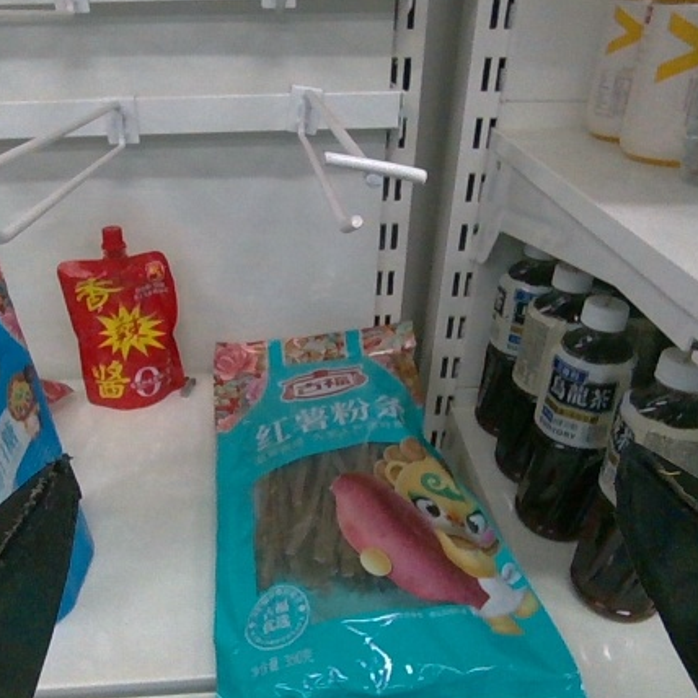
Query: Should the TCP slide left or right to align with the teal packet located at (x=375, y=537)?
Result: Should be right.
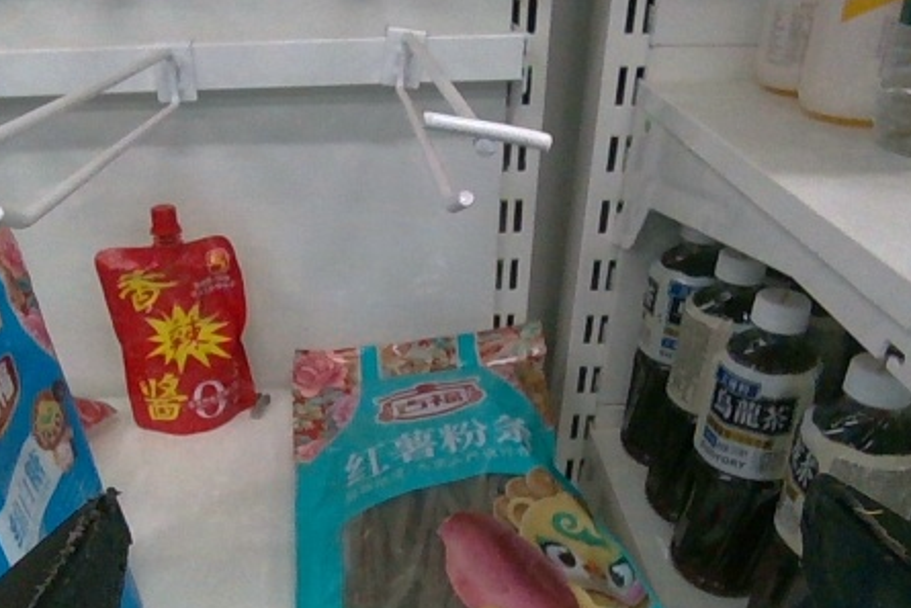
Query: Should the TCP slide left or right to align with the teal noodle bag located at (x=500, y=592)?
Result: Should be right.
